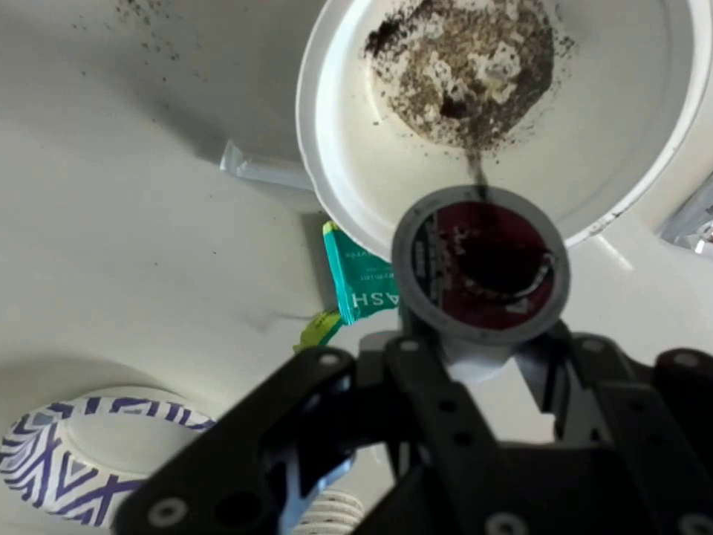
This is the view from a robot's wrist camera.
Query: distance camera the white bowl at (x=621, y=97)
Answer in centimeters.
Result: 23.0 cm.
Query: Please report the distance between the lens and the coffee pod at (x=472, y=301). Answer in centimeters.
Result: 14.2 cm.
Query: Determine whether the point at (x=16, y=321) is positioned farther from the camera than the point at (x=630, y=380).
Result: Yes.
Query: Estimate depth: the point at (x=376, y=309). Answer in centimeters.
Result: 32.7 cm.
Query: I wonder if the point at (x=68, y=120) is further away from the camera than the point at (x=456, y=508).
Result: Yes.
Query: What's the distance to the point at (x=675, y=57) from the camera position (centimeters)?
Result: 20.0 cm.
